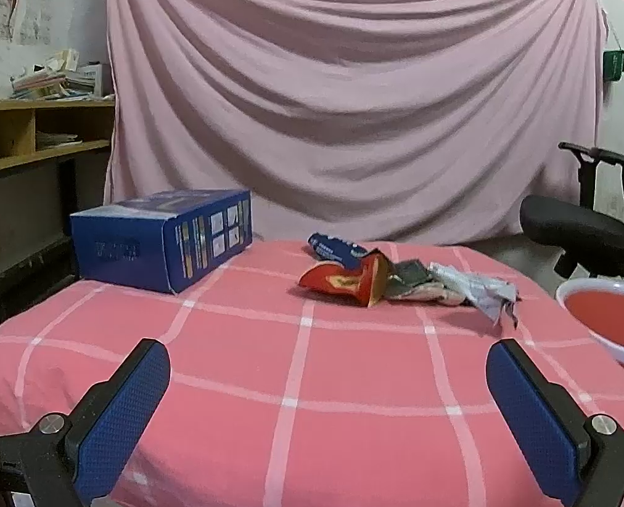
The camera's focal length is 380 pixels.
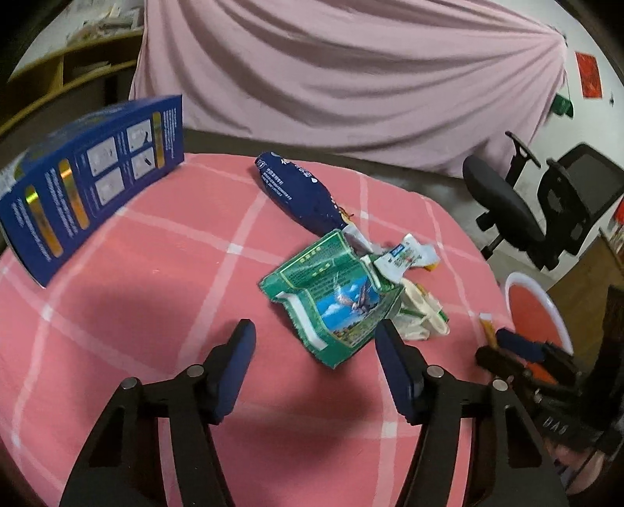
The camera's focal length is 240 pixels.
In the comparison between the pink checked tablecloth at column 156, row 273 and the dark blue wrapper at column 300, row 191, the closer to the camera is the pink checked tablecloth.
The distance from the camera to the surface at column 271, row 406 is 10.0 cm.
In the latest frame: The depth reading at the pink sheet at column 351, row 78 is 68.1 cm.
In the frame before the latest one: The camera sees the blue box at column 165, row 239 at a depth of 32.2 cm.
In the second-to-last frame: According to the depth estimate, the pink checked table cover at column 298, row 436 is 19.8 cm from the camera.
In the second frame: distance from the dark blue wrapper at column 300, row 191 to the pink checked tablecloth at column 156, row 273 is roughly 14.1 cm
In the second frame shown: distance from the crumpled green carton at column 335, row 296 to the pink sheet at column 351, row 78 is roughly 89.1 cm
